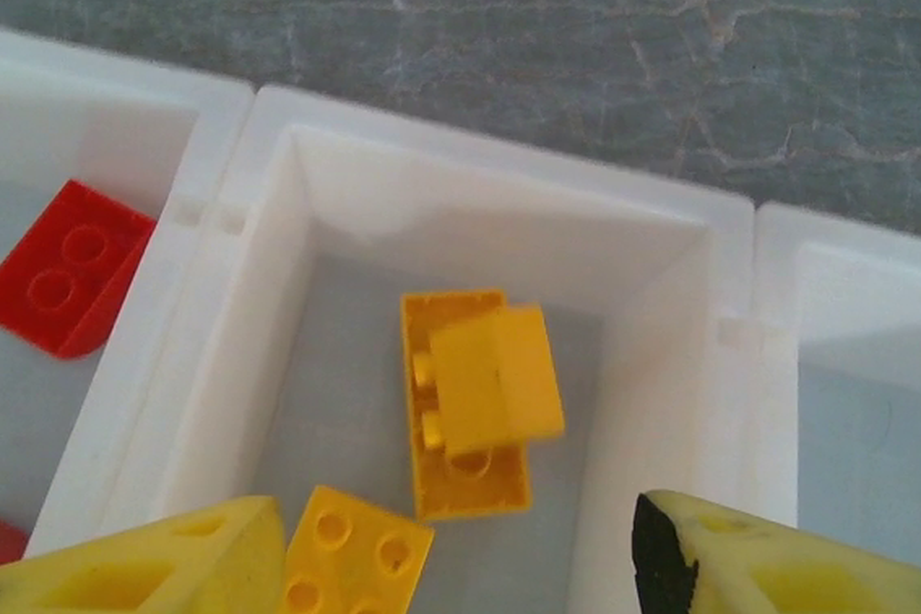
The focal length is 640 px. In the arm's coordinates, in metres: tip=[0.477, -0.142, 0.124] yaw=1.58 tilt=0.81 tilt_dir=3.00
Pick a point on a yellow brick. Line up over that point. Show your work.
Yellow brick: pixel (356, 557)
Where the gripper would land: (415, 526)
Offset right in the image ≈ -0.014 m
Offset up in the image ≈ -0.007 m
Image right, in the arm's axes = (cos(yaw), sin(yaw)) = (cos(1.58), sin(1.58)) = (-0.009, 1.000)
Image up, in the arm's axes = (-sin(yaw), cos(yaw)) = (-1.000, -0.009)
Move = offset right × image right + offset up × image up = -0.014 × (-0.009, 1.000) + (-0.007) × (-1.000, -0.009) = (0.007, -0.014) m
Goal = tip + move = (0.477, -0.142) + (0.007, -0.014) = (0.484, -0.156) m
Distance to move = √(0.007² + (-0.014)²) = 0.016 m
Lined up before the move (within 0.02 m)? 0.016 < 0.02, so yes
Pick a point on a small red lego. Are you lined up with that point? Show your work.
Small red lego: pixel (56, 293)
Where the gripper would land: (415, 526)
Offset right in the image ≈ -0.103 m
Offset up in the image ≈ 0.064 m
Image right, in the arm's axes = (cos(yaw), sin(yaw)) = (cos(1.58), sin(1.58)) = (-0.009, 1.000)
Image up, in the arm's axes = (-sin(yaw), cos(yaw)) = (-1.000, -0.009)
Move = offset right × image right + offset up × image up = -0.103 × (-0.009, 1.000) + 0.064 × (-1.000, -0.009) = (-0.063, -0.104) m
Goal = tip + move = (0.477, -0.142) + (-0.063, -0.104) = (0.414, -0.246) m
Distance to move = √((-0.063)² + (-0.104)²) = 0.122 m
Lined up (within 0.02 m)? 0.122 ≥ 0.02, so no
